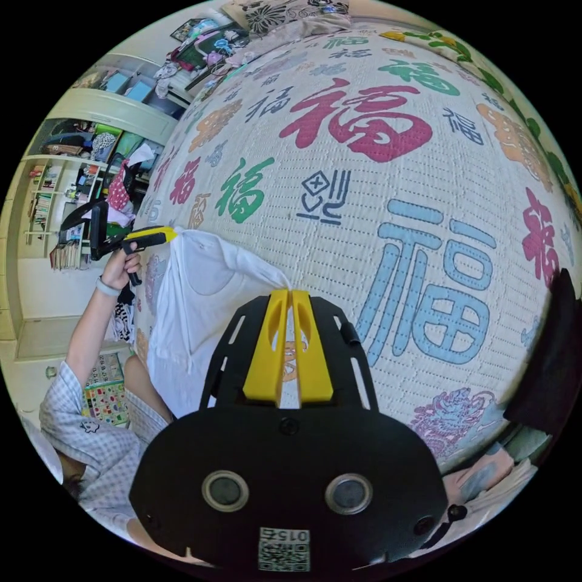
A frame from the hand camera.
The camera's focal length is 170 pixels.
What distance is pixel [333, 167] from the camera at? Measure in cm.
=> 13.4 centimetres.
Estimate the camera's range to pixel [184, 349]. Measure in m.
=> 0.258 metres.
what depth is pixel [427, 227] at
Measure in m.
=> 0.104 metres.
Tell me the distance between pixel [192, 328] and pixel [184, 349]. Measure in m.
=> 0.057 metres.
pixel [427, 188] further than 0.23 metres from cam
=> No.
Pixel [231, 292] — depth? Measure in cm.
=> 19.4 centimetres.
